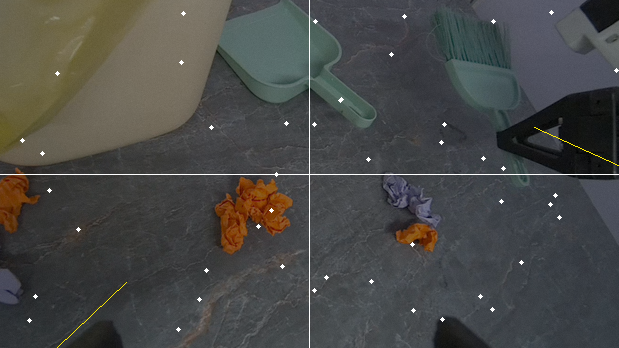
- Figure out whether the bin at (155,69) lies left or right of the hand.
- left
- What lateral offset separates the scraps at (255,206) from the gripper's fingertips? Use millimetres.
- Looks like 9 mm to the left.
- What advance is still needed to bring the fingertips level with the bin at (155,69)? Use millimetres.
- 143 mm along the approach axis.
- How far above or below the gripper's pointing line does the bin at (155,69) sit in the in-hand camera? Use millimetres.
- Moving 46 mm up aligns it.
